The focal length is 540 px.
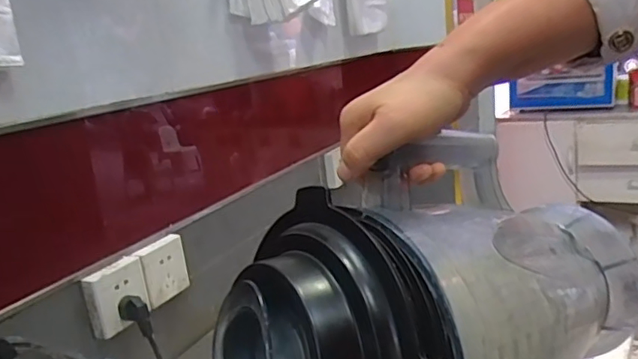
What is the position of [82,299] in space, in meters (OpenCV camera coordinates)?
(-0.323, 0.164, 0.726)

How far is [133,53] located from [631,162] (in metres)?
2.303

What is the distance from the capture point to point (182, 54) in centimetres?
156.1

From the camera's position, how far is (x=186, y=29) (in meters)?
1.434

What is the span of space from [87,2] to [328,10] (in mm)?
571

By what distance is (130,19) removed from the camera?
1290mm

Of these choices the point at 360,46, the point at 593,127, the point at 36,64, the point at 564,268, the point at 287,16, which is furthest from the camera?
the point at 593,127

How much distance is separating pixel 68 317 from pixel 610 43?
2.272 ft

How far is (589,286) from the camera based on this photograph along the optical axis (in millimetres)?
443

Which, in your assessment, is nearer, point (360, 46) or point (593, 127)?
point (360, 46)

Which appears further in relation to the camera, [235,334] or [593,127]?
[593,127]

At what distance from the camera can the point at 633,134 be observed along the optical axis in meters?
2.575

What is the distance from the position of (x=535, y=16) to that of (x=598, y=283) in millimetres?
246

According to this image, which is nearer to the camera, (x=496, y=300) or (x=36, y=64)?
(x=496, y=300)

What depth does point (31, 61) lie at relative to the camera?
1.317 m

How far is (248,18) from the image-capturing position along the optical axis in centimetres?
107.5

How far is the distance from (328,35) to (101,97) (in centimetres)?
74.2

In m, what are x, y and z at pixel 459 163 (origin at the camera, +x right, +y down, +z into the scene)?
(0.110, -0.013, 0.427)

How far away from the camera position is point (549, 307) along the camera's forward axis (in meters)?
0.351

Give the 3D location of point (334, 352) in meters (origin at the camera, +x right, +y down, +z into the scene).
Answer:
(0.009, 0.097, 0.301)

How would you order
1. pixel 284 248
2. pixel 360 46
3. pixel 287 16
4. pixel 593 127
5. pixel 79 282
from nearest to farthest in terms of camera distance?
pixel 284 248, pixel 79 282, pixel 287 16, pixel 360 46, pixel 593 127

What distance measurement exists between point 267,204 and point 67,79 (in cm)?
75.8

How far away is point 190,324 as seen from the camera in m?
0.952
